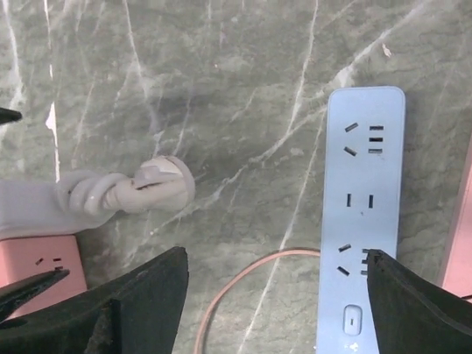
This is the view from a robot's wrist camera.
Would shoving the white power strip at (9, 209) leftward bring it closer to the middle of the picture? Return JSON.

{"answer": "no"}

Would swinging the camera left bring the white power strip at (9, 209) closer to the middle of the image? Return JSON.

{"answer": "yes"}

